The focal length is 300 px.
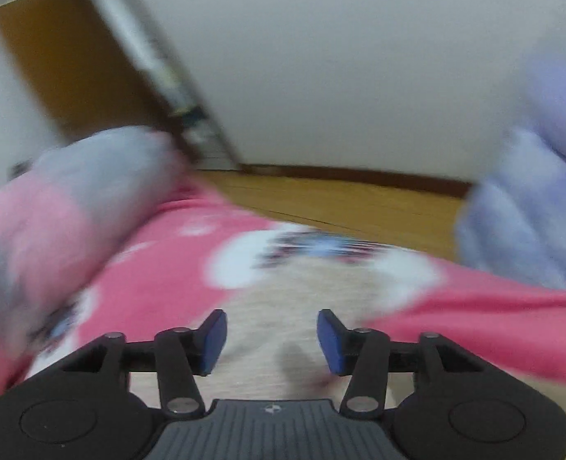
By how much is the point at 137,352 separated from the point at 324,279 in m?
0.181

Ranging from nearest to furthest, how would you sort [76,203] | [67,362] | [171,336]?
[67,362] → [171,336] → [76,203]

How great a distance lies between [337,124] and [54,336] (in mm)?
1043

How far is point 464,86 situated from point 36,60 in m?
2.125

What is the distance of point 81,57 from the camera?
1.462 meters

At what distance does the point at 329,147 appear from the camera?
1173 millimetres

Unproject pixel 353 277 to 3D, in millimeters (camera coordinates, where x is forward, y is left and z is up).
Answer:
(232, -54, -36)

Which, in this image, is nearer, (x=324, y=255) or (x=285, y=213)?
(x=324, y=255)

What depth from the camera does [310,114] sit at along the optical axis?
1.107 meters

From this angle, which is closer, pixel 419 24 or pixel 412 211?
pixel 419 24

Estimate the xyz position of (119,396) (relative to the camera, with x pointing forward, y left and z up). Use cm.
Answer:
(5.3, 3.5, -3.5)

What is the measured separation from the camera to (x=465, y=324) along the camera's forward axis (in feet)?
0.524

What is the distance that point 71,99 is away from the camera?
1.436 meters

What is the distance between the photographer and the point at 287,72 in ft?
3.354

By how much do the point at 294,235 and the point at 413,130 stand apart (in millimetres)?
740

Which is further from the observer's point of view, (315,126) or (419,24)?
(315,126)

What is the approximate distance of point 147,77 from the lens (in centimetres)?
188.0

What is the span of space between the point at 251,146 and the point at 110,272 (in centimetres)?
116.8

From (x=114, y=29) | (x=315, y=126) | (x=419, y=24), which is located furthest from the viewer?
(x=114, y=29)

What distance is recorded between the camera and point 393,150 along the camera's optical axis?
97.6 cm

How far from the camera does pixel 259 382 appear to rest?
0.637 feet

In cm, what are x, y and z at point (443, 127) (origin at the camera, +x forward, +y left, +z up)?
(78.1, -46.4, 29.9)

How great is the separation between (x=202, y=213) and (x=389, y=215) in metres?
0.759
